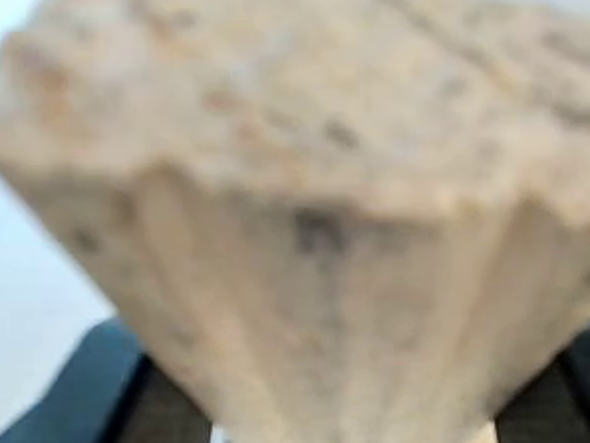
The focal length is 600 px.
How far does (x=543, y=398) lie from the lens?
6.7 cm

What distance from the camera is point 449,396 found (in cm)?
7.1

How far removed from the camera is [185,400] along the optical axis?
0.074 meters

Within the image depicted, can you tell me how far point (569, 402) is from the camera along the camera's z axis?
0.062 meters

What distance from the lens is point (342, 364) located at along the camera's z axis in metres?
0.065

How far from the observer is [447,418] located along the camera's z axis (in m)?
0.077
